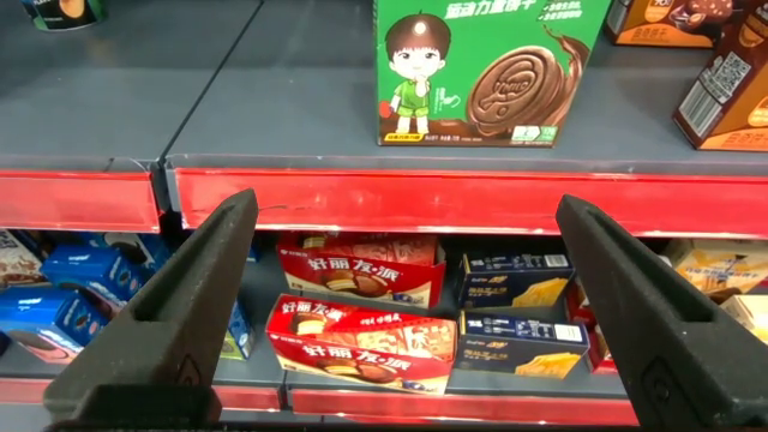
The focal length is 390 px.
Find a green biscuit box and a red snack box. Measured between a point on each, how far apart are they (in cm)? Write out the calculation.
Green biscuit box: pixel (481, 60), depth ≈ 20.5 cm
Red snack box: pixel (348, 342), depth ≈ 47.6 cm
Difference in the image plane ≈ 25.5 cm
Depth difference = 47.6 − 20.5 = 27.1 cm
Distance = √(difference in the image plane² + depth difference²) = √(25.5² + 27.1²) = 37.2 cm
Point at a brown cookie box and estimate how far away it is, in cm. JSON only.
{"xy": [721, 113], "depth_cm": 21.8}
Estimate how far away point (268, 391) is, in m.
0.541
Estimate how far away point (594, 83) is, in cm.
29.2
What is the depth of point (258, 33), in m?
0.381
